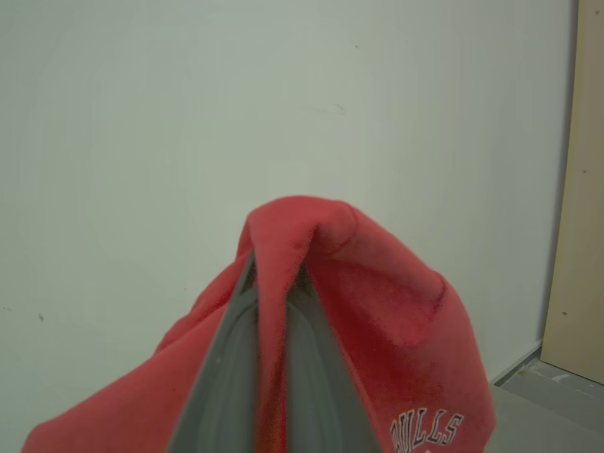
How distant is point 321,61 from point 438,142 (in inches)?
12.64

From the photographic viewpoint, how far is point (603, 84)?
89.6 centimetres

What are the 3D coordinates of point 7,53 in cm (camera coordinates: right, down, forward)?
(-31.0, -18.6, 28.2)

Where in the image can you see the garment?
(368, 315)

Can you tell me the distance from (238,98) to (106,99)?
6.80 inches

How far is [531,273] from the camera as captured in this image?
39.12 inches

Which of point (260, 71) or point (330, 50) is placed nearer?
point (260, 71)

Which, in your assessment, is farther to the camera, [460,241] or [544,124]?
[544,124]

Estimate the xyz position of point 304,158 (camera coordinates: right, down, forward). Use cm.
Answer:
(0.4, -11.2, 50.6)

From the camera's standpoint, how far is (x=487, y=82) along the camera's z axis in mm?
739

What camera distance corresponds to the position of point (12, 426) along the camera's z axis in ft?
0.98

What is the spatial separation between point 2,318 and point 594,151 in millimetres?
1399

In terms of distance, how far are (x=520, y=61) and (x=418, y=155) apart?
1.461ft

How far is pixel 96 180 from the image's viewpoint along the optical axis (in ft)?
1.12

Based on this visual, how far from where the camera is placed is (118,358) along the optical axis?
36.9 cm

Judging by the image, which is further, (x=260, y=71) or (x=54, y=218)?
(x=260, y=71)

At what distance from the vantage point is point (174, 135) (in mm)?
391

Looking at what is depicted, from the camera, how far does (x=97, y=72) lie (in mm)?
332
